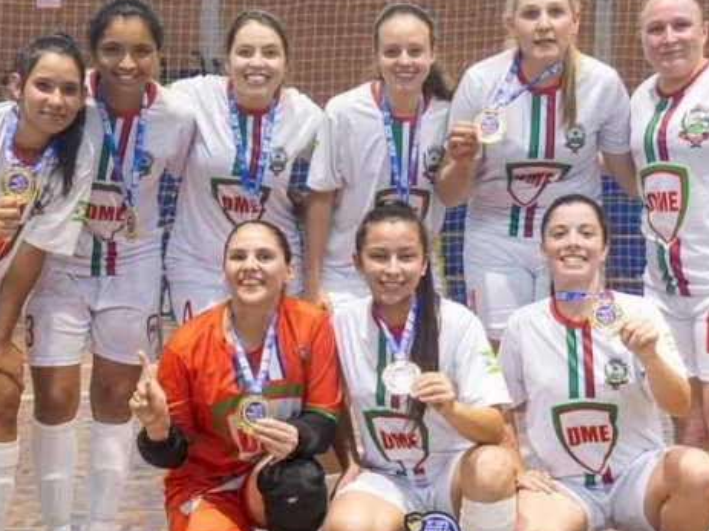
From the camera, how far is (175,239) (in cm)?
381

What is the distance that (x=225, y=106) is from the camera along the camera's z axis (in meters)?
3.75

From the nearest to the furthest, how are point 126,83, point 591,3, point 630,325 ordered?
point 630,325
point 126,83
point 591,3

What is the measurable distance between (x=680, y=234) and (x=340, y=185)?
1.06m

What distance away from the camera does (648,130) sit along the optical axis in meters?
3.46

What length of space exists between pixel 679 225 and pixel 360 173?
0.99m

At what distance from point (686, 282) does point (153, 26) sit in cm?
172

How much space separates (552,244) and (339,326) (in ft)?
2.05

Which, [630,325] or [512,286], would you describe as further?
[512,286]

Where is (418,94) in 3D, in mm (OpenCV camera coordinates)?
(199, -530, 3683)

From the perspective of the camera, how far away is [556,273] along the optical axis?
324 cm

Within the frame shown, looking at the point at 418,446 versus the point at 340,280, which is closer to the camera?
the point at 418,446

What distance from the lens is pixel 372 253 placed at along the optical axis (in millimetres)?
3105

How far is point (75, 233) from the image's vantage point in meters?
3.40

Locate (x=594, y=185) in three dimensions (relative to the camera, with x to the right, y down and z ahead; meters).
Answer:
(0.76, -0.25, 3.73)

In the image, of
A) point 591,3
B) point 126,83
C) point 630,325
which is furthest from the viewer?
point 591,3

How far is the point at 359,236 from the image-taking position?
124 inches

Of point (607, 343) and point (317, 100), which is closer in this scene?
point (607, 343)

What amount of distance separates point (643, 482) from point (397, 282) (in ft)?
2.78

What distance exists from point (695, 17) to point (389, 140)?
962 mm

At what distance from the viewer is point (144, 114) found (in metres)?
3.60

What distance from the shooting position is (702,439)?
3.56m

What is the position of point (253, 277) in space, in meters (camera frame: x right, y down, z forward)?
(-0.26, 0.03, 3.12)
